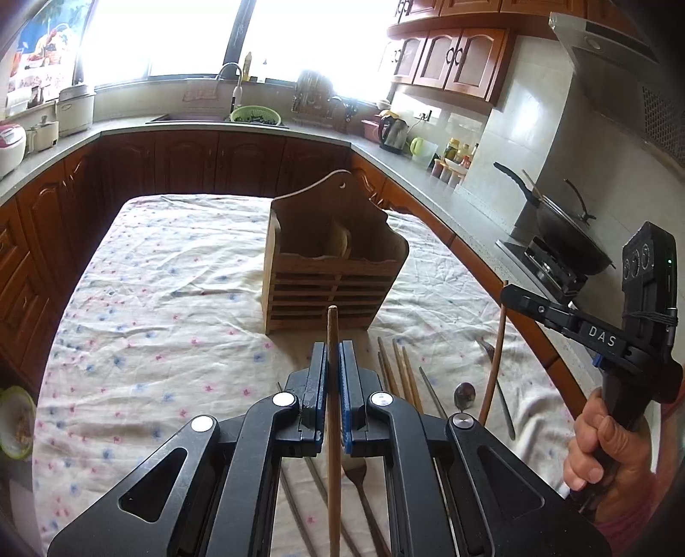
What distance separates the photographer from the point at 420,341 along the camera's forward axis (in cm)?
36.2

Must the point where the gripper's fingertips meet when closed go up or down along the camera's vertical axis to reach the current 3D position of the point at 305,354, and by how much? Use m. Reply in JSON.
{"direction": "down", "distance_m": 0.050}

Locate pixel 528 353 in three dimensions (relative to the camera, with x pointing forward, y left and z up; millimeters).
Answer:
(394, -388, -141)

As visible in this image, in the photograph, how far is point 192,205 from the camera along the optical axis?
48.8cm

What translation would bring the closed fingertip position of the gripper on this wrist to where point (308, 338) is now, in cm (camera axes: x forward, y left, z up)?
(18.6, 2.6, -3.5)

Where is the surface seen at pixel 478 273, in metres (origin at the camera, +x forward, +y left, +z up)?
(0.621, -0.392, 0.020)

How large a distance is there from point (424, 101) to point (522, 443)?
1970mm

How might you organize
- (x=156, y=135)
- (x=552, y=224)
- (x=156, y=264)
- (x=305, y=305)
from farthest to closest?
(x=156, y=135)
(x=552, y=224)
(x=156, y=264)
(x=305, y=305)

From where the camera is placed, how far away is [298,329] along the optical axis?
1.060 ft

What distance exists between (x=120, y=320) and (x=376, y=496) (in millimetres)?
344

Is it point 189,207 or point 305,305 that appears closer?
point 305,305

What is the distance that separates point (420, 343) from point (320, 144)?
1.24 m

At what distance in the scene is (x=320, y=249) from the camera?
0.30 m

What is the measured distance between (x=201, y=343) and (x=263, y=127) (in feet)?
4.06

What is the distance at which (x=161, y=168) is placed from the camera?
1.09 meters

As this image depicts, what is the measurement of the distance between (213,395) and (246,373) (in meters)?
0.04

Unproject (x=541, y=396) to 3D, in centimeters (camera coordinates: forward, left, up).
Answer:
(31.2, -36.5, -19.9)

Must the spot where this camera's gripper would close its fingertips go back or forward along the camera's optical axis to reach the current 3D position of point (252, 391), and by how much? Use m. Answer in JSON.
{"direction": "forward", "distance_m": 0.114}

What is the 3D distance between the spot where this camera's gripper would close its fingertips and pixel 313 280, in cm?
14.3

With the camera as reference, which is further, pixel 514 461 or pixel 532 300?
pixel 532 300

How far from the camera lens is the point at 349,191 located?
0.28 meters

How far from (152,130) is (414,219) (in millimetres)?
1281

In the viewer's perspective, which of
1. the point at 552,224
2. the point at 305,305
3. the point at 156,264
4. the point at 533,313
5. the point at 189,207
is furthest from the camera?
the point at 552,224

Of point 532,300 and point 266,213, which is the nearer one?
point 532,300

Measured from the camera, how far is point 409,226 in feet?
2.19

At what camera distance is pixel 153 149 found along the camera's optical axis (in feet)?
3.30

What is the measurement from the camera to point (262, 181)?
1.33 metres
